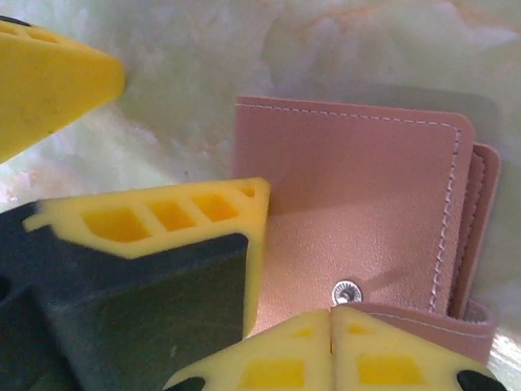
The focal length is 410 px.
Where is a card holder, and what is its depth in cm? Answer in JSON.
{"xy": [380, 190], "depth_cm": 10.7}
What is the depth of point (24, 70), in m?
0.141
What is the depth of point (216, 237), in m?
0.083
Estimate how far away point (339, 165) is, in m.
0.112
